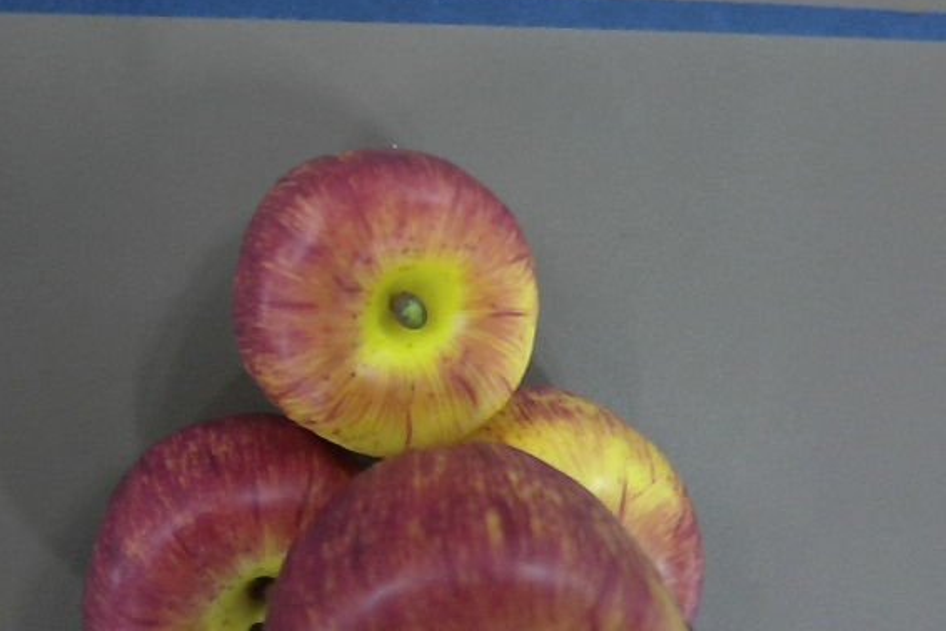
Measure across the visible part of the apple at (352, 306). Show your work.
Actual size: about 6.5 cm
Endpoints: (235, 332), (533, 266)
Size in the image = sqrt((533 - 235)^2 + (332 - 266)^2) = 305 px
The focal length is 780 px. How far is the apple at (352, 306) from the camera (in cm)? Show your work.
Depth = focal length * actual size / size in the image = 780 * 6.5 / 305 = 16.6 cm
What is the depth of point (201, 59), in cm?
20.3
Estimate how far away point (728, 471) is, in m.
0.244
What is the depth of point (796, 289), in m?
0.246
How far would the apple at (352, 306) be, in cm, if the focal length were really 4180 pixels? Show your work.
Depth = focal length * actual size / size in the image = 4180 * 6.5 / 305 = 89.1 cm
